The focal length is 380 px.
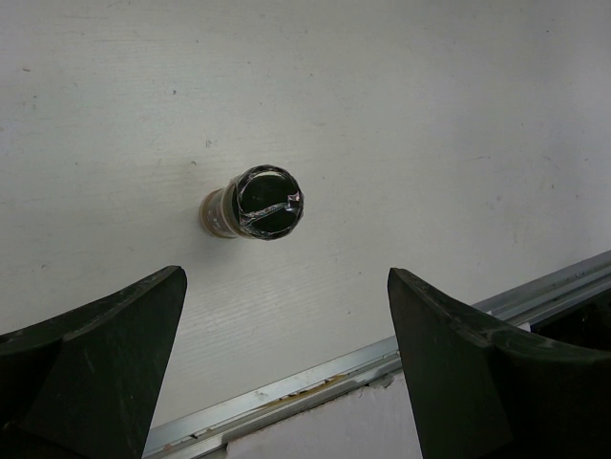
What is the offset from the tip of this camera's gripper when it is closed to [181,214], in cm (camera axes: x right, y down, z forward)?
(-8.3, -3.1, 13.6)

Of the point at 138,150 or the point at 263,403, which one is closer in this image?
the point at 138,150

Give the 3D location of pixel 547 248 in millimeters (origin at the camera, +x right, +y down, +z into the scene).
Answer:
(309, 19, 460)

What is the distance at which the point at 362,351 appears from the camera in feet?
1.154

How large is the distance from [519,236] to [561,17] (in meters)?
0.295

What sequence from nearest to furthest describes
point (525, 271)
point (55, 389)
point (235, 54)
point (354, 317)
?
point (55, 389)
point (235, 54)
point (354, 317)
point (525, 271)

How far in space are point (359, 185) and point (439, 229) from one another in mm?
106

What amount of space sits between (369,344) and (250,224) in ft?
0.687

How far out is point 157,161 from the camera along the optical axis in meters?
0.279

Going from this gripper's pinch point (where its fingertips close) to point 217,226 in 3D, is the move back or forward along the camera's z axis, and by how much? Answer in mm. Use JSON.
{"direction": "forward", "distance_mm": 108}

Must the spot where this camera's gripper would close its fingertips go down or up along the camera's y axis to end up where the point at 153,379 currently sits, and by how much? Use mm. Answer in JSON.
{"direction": "down", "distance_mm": 30}

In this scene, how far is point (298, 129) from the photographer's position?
32.6cm

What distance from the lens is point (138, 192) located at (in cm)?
27.4

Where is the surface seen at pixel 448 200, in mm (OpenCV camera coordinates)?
(158, -35, 394)

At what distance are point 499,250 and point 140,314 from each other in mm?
419

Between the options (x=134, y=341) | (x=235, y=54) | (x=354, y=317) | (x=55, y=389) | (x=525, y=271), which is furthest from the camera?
(x=525, y=271)

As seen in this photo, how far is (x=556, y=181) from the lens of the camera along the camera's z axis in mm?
469

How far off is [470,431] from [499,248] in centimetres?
39.6

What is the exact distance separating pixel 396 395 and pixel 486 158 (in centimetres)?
27.4

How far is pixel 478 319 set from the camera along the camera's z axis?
3.58 inches

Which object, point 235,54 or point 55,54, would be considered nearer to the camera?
point 55,54

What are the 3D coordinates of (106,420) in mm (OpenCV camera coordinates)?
(-47, 46, 91)

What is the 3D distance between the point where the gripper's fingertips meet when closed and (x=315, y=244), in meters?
0.183

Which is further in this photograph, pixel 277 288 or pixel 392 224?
pixel 392 224

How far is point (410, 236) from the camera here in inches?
14.72

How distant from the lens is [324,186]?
0.335 meters

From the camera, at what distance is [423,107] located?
0.383 meters
